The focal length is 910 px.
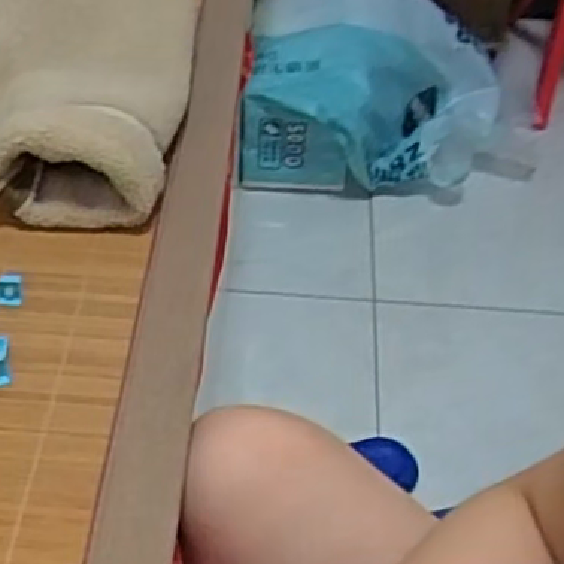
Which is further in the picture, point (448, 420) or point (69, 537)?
point (448, 420)

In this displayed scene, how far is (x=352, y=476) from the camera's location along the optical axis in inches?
21.72

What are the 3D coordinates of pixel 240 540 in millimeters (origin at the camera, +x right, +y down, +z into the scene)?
(-24, 151, 523)

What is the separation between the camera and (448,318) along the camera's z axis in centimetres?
129.3

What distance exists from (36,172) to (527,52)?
1265 mm

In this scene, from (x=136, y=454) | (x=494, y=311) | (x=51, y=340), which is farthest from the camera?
(x=494, y=311)

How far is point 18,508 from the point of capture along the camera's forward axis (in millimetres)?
490

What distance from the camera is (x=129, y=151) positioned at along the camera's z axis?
0.625 meters

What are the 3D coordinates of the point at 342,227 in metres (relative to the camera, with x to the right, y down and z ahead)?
(0.093, -0.085, 1.436)

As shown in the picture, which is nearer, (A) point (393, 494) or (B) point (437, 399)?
(A) point (393, 494)

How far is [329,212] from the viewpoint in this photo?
1.441 meters

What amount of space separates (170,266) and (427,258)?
2.649 ft

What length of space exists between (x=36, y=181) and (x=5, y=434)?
197 mm

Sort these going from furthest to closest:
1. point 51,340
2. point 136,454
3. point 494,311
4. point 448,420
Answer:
point 494,311 → point 448,420 → point 51,340 → point 136,454

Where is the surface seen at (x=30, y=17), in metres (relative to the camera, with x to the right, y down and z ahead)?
(-0.213, -0.225, 0.763)

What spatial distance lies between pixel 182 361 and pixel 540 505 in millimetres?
245

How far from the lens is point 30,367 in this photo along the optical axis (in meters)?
0.561

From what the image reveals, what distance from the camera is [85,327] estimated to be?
589 millimetres

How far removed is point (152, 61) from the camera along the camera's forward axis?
0.787 metres

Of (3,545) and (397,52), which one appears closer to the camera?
(3,545)

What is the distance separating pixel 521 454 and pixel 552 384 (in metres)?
0.125

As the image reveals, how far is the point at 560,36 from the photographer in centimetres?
161.8

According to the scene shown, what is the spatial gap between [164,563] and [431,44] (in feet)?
4.020
